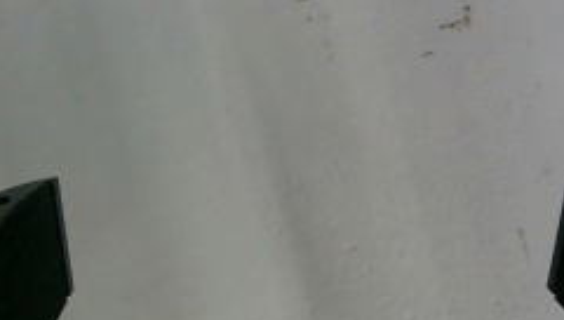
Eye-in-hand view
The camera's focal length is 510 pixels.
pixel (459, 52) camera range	216 millimeters
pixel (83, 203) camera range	222 millimeters
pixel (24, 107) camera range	220 millimeters
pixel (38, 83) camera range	219 millimeters
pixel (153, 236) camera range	222 millimeters
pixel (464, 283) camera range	221 millimeters
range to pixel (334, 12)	215 millimeters
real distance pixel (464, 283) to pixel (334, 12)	127 millimeters
